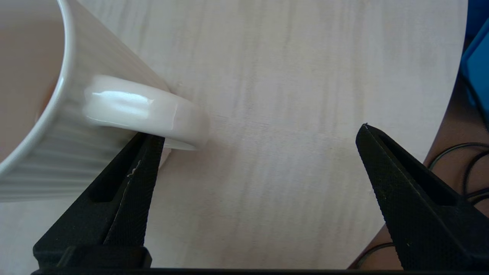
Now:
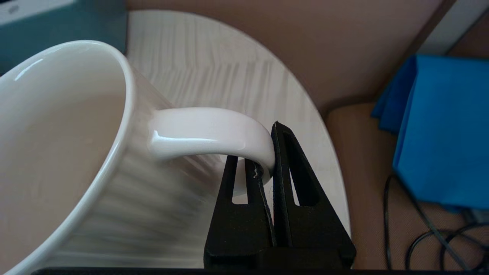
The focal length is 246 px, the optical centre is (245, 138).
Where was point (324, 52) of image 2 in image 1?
out of view
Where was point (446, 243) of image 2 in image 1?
[478, 158]
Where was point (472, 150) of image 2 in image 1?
out of view
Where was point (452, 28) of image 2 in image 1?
out of view
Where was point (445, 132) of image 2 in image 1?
out of view
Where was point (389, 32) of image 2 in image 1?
out of view
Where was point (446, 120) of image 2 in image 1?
out of view
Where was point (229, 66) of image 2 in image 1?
out of view
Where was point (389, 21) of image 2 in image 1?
out of view
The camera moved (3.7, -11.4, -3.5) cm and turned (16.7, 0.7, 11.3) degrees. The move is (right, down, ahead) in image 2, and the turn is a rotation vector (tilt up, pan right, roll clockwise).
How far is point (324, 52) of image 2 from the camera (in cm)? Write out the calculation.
Same point in image 1: out of view, so can't triangulate
Depth ≈ 46.9 cm
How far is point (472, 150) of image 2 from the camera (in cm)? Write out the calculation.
Same point in image 1: out of view, so can't triangulate
Depth ≈ 38.2 cm
